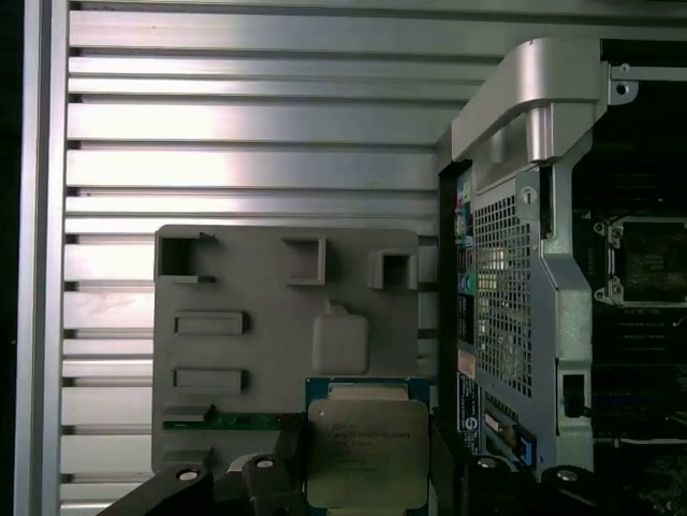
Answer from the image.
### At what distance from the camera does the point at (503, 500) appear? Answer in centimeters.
Close to 9.8 cm.

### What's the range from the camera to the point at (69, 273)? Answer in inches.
About 14.0 in.

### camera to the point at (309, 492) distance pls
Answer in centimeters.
Looks like 14.7 cm.

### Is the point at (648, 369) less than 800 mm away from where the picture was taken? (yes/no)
Yes

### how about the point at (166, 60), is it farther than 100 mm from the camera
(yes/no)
Yes

